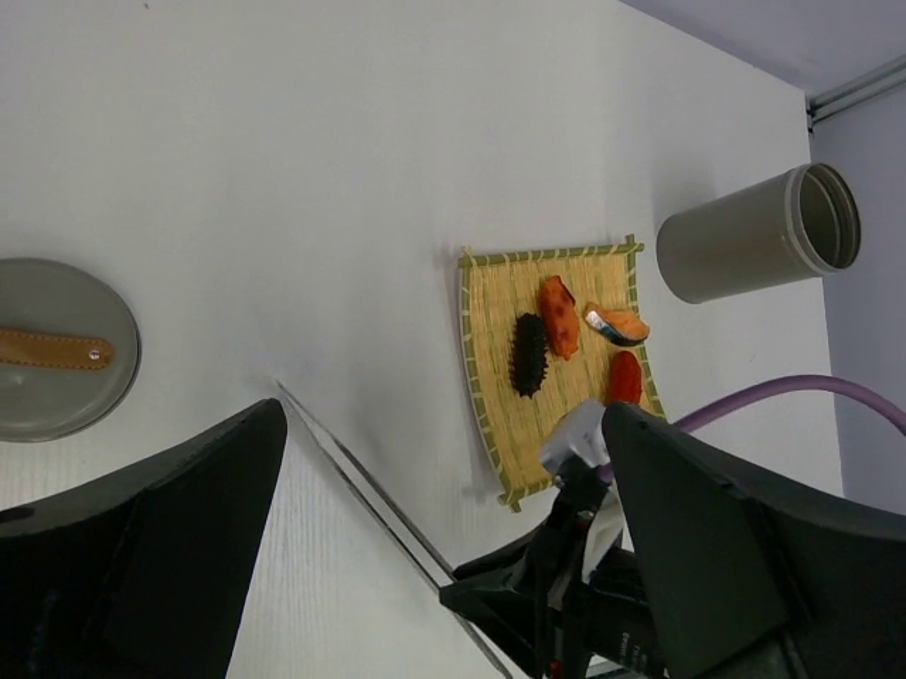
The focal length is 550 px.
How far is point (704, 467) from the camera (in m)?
0.096
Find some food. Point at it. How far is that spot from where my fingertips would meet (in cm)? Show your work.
Where the fingertips would meet: pixel (448, 416), depth ≈ 14.9 cm
Food: pixel (555, 300), depth ≈ 49.8 cm
Forward = object depth - fingertip depth = 49.8 - 14.9 = 34.9 cm
Right of the fingertips ≈ 9.2 cm
Down from the fingertips ≈ -5.9 cm
Total distance = √(forward² + right² + down²) = √(34.9² + 9.2² + (-5.9)²) = 36.6 cm
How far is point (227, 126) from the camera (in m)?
0.400
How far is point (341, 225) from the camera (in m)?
0.432
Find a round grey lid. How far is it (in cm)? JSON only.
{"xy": [48, 297], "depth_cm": 32.3}
